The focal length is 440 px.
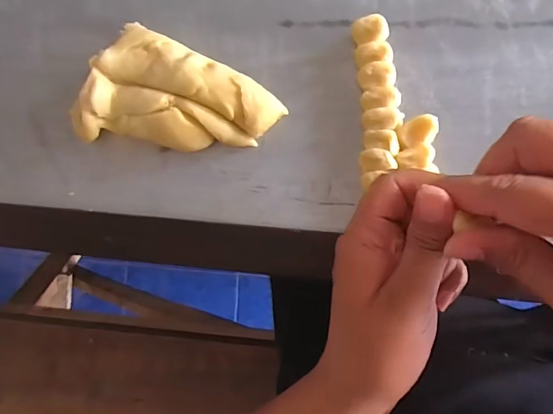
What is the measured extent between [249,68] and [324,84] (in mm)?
57

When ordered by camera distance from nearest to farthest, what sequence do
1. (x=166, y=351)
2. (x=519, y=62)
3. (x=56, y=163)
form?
(x=519, y=62) → (x=56, y=163) → (x=166, y=351)

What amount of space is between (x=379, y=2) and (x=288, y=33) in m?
0.069

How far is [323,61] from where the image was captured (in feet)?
1.030

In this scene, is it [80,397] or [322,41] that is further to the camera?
[80,397]

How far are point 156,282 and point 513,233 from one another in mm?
1063

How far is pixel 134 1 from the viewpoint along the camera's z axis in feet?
1.138

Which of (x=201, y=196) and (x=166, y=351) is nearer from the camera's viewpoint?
(x=201, y=196)

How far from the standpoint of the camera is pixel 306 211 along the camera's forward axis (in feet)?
1.058

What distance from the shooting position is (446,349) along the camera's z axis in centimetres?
36.7

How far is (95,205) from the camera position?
360 mm

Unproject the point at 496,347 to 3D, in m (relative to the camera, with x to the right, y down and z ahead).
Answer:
(0.192, 0.122, 0.371)

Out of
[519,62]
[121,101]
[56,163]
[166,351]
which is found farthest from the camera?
[166,351]

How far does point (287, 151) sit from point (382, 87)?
82 millimetres

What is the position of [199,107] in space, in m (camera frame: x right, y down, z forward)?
(-0.055, -0.073, 0.318)

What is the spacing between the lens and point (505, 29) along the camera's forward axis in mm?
286

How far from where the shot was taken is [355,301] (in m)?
0.224

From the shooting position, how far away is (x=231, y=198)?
0.334 meters

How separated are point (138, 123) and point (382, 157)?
180mm

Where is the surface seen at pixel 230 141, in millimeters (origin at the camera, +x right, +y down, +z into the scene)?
(-33, -49, 323)

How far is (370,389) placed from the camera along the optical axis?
222mm

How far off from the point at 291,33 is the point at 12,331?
0.626m

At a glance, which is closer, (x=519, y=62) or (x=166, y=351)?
(x=519, y=62)
